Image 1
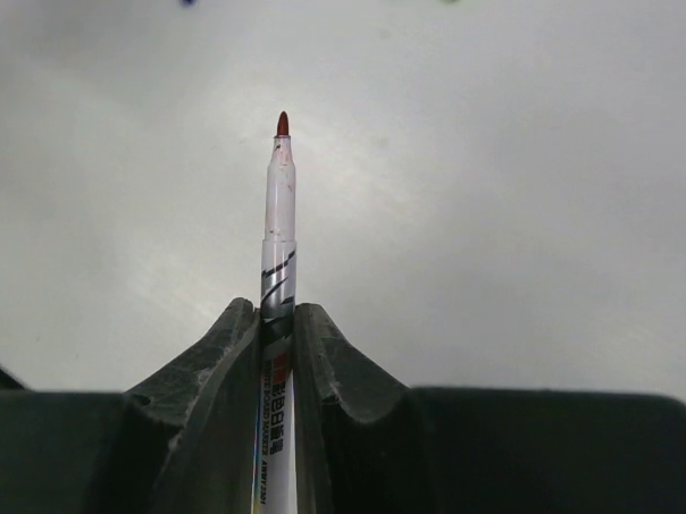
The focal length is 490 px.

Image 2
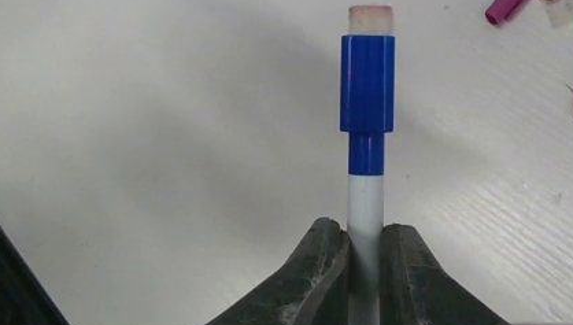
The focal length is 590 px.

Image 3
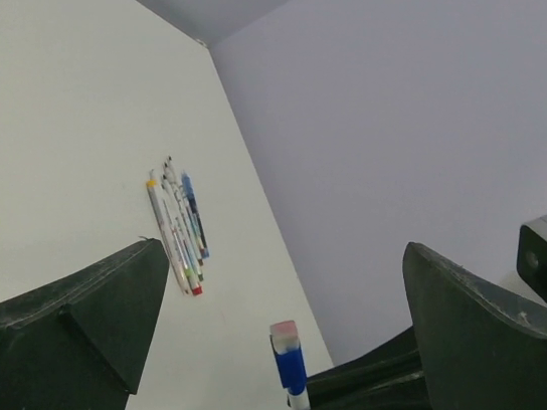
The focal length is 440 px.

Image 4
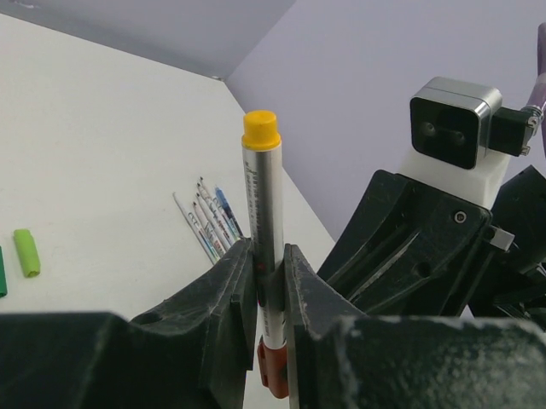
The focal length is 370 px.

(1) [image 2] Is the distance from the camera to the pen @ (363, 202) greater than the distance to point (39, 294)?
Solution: no
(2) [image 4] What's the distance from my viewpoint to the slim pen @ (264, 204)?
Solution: 11.1 cm
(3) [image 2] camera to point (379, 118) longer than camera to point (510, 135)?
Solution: no
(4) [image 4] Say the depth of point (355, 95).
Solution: 77.3 cm
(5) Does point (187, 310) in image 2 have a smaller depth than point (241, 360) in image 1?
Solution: no
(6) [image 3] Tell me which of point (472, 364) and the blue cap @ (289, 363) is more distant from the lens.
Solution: the blue cap @ (289, 363)
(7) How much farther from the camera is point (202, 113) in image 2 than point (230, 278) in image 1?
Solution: 11.0 cm
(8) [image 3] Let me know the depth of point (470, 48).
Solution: 74.6 cm
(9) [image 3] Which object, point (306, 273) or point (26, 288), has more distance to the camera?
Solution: point (306, 273)
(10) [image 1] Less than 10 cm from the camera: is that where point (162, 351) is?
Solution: no
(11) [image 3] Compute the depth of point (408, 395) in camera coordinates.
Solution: 21.3 cm
